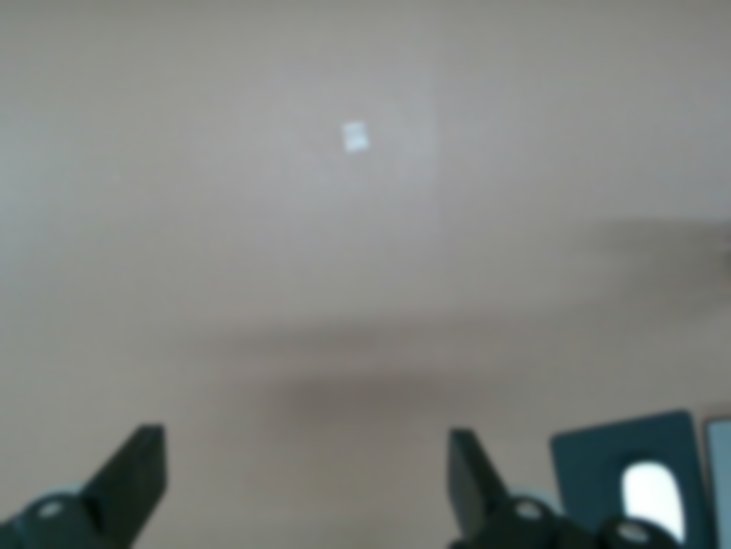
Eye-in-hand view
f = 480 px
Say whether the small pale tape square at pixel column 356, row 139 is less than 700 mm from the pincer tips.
Yep
